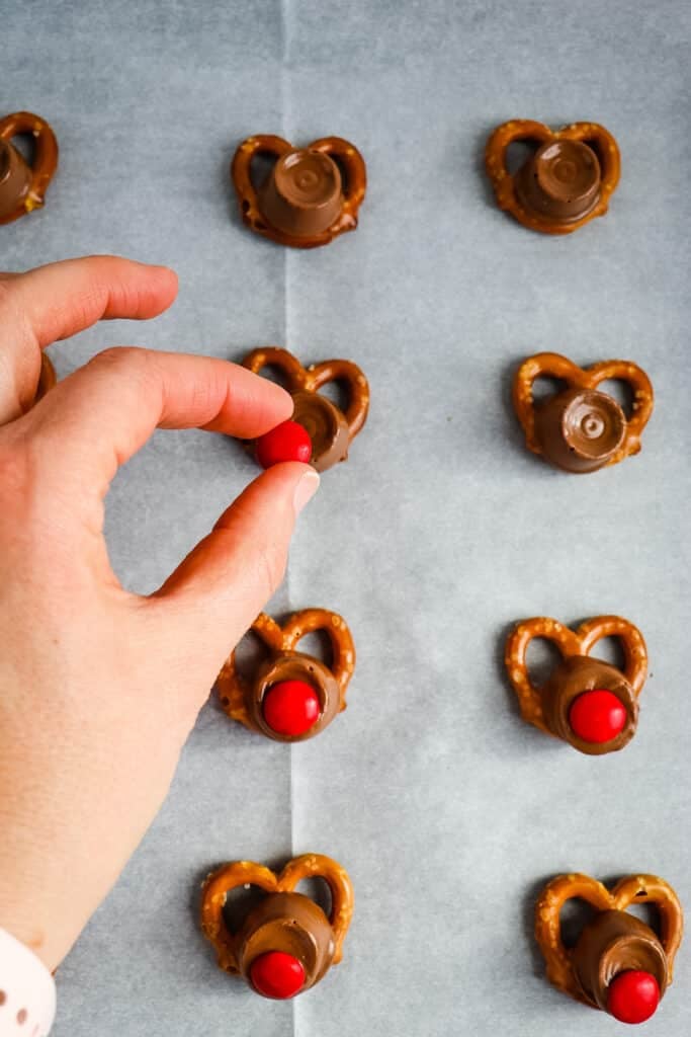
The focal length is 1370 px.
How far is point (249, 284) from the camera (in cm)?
42.5
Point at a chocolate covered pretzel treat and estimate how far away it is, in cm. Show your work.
Position in the image: (278, 925)
Opposite edges: (207, 939), (352, 910)
Span in the image = √((352 − 207)² + (939 − 910)²) = 148 px
Physical span ≈ 4.2 cm
Depth = focal length × physical span ÷ span in the image = 1370 × 4.2 ÷ 148 = 38.9 cm
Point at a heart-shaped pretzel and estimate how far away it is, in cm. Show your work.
Position in the image: (272, 886)
Opposite edges: (201, 911), (351, 883)
Span in the image = √((351 − 201)² + (911 − 883)²) = 153 px
Physical span ≈ 4.5 cm
Depth = focal length × physical span ÷ span in the image = 1370 × 4.5 ÷ 153 = 40.3 cm
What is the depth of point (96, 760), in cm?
27.2
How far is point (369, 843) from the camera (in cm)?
40.9
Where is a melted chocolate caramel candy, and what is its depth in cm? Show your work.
Position in the image: (285, 945)
Opposite edges: (264, 995), (305, 896)
Span in the image = √((305 − 264)² + (995 − 896)²) = 107 px
Physical span ≈ 3.0 cm
Depth = focal length × physical span ÷ span in the image = 1370 × 3.0 ÷ 107 = 38.4 cm
